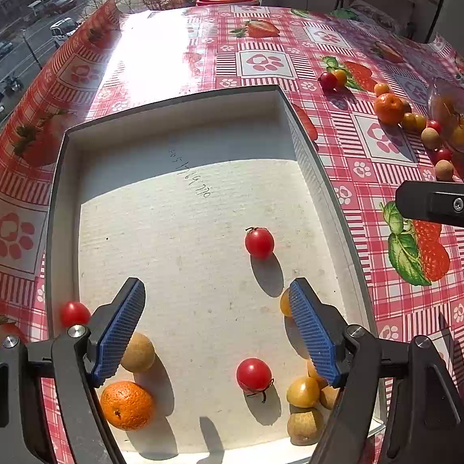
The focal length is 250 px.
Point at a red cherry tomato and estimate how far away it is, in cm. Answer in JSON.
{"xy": [259, 243], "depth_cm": 16.1}
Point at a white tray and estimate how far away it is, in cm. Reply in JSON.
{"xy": [128, 214], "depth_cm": 19.2}
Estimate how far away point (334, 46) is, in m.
0.302
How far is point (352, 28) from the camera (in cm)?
34.0
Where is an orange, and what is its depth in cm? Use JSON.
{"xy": [389, 110], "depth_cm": 20.6}
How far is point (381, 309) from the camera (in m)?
0.153
